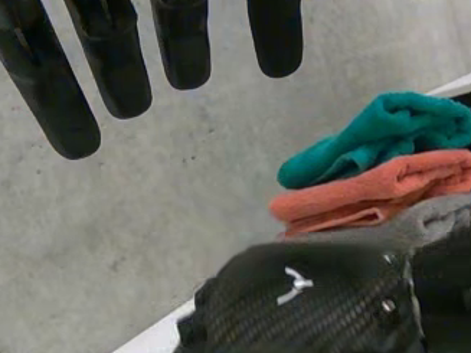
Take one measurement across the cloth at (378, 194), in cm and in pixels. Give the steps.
True size ≈ 5.5 cm
Edge pixels: (371, 170), (386, 220)
Apparent size = √((386 - 371)² + (220 - 170)²) = 52 px
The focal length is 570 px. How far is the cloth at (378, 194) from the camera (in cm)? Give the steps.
Depth = focal length × true size / apparent size = 570 × 5.5 / 52 = 60.3 cm
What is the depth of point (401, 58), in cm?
171.9
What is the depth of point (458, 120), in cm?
64.0
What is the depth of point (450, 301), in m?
0.244
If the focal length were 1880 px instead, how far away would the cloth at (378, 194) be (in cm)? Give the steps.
Depth = focal length × true size / apparent size = 1880 × 5.5 / 52 = 198.8 cm
